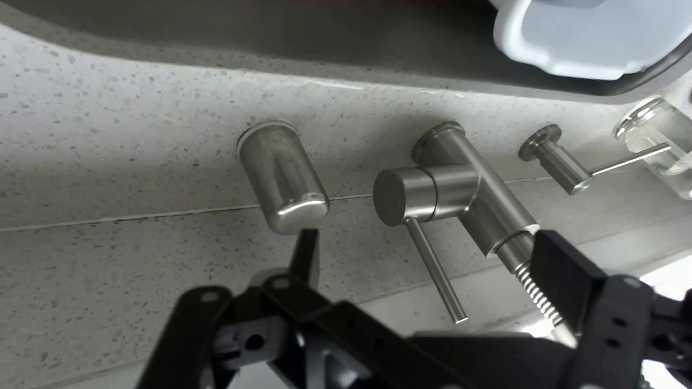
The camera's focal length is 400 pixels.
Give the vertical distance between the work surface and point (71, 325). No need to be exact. ~7 cm
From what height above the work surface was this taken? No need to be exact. ~20 cm
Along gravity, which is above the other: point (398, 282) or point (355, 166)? Point (398, 282)
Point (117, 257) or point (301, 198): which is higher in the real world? Point (301, 198)
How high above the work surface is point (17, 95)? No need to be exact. ~0 cm
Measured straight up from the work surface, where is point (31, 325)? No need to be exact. ~7 cm
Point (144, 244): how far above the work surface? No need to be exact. ~2 cm
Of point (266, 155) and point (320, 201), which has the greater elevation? Point (320, 201)
